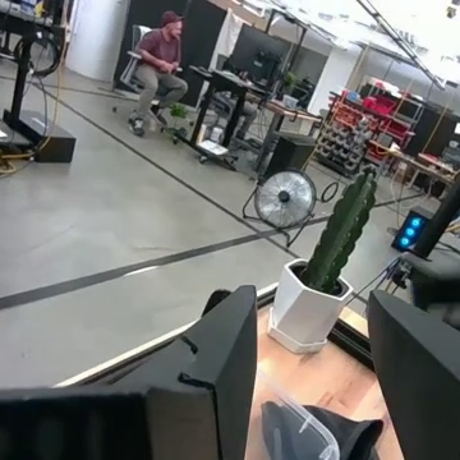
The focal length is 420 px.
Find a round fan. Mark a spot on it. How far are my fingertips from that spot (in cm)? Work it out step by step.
Where the fingertips would meet: pixel (319, 306), depth ≈ 11.0 cm
Round fan: pixel (286, 192), depth ≈ 365.9 cm
Forward = object depth − fingertip depth = 365.9 − 11.0 = 354.9 cm
Right of the fingertips ≈ 4.2 cm
Down from the fingertips ≈ -38.8 cm
Distance = √(forward² + right² + down²) = √(354.9² + 4.2² + (-38.8)²) = 357.0 cm
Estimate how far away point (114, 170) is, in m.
3.68
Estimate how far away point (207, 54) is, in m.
5.11
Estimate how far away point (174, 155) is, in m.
4.72
